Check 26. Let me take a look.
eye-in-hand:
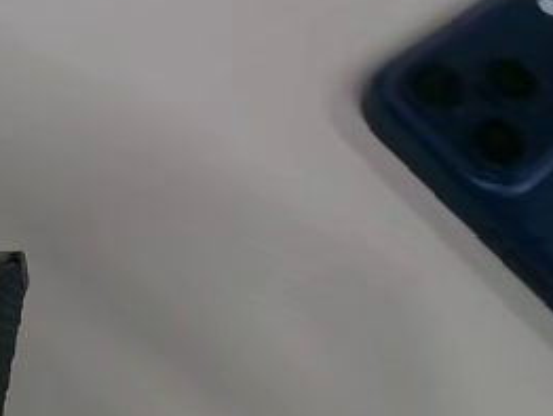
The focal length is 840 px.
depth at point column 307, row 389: 6.3 in
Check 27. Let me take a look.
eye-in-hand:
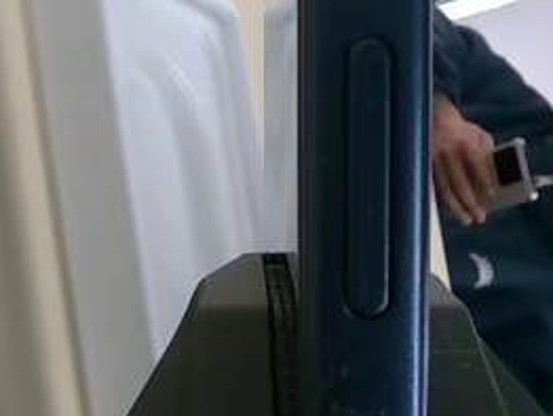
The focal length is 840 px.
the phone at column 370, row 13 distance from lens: 2.4 in
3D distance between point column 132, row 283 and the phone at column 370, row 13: 6.5 in
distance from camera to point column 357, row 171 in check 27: 2.4 in
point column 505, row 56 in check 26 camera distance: 8.3 in
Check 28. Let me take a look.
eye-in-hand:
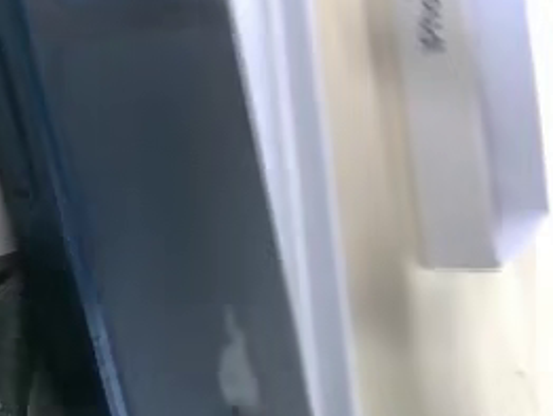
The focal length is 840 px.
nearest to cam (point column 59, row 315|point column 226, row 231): point column 59, row 315
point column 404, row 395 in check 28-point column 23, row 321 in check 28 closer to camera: point column 23, row 321 in check 28
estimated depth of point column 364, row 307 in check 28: 9.8 in
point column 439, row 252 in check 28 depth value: 11.5 in
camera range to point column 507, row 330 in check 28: 14.8 in
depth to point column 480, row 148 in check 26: 7.7 in
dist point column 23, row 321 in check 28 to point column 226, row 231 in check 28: 2.0 in
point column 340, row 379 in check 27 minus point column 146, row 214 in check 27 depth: -6.6 in
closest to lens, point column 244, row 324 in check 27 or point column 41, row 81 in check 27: point column 244, row 324 in check 27
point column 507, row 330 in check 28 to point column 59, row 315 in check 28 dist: 12.0 in
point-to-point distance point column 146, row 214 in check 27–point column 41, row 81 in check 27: 1.9 in
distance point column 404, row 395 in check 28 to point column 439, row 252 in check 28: 2.1 in
